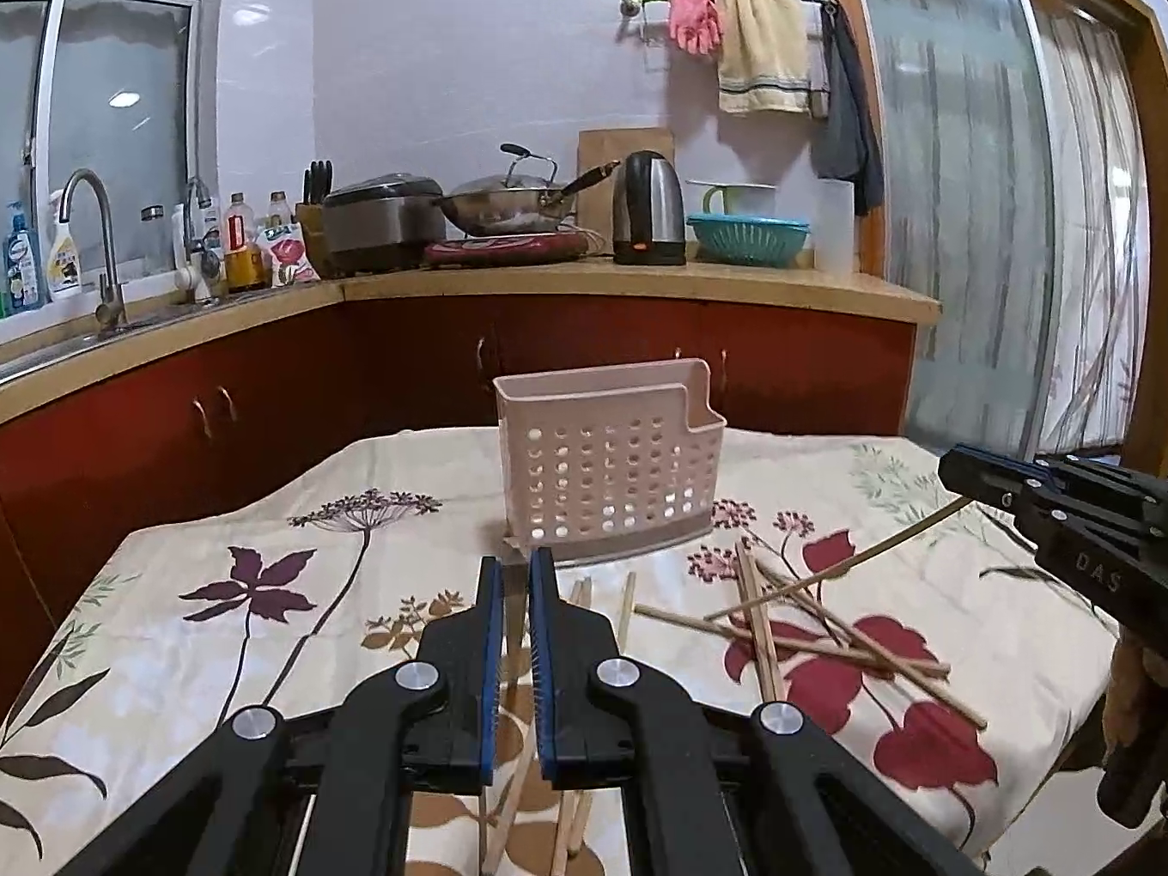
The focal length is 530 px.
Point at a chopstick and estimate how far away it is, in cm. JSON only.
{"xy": [865, 659], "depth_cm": 27.8}
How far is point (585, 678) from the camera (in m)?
0.083
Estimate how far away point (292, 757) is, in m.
0.065
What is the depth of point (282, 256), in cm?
118.1
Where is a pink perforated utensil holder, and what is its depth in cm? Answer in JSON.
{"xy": [607, 453], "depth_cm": 39.2}
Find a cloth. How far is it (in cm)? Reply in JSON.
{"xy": [765, 74], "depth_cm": 91.6}
